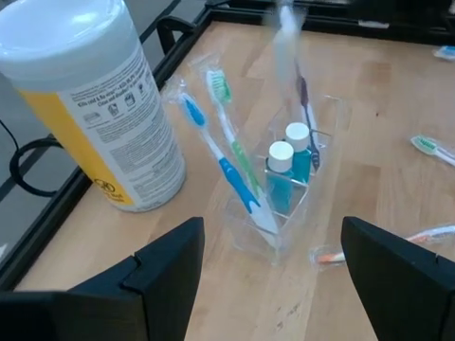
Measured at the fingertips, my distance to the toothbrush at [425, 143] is 358 mm.
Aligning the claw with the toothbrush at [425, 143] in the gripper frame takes 219 mm right and 41 mm down.
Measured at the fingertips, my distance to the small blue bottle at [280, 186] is 184 mm.
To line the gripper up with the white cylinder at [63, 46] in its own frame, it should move 130 mm left and 66 mm up.
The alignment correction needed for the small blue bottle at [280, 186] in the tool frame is 24 mm right and 56 mm down.
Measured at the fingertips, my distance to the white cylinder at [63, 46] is 189 mm.
